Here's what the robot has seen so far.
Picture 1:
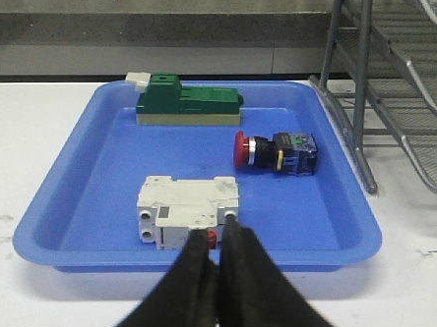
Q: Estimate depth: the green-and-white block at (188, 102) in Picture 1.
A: 54.0cm
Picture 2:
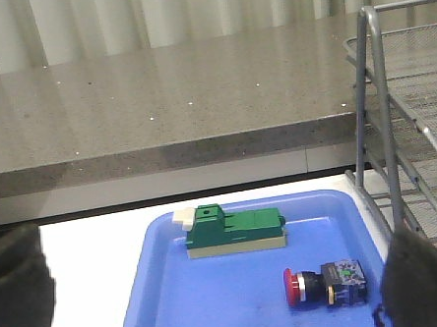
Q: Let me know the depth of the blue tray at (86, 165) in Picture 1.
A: 45.6cm
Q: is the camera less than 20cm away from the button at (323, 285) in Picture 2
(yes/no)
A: no
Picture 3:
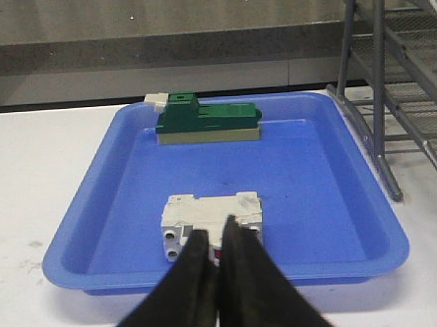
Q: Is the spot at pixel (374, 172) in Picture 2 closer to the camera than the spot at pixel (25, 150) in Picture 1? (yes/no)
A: no
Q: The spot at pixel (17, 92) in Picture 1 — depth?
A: 63.4cm
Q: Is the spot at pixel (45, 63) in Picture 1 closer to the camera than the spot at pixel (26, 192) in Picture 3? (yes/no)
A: no
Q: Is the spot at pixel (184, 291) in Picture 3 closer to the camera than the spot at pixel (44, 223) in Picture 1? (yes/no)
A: yes
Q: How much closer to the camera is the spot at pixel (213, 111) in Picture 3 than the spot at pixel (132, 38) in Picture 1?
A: 9.5cm
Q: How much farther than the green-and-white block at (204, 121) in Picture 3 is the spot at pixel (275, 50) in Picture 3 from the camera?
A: 11.5cm
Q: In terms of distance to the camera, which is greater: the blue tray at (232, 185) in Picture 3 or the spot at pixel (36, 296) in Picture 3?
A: the blue tray at (232, 185) in Picture 3
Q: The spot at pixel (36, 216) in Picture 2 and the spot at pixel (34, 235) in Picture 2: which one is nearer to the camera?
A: the spot at pixel (34, 235) in Picture 2
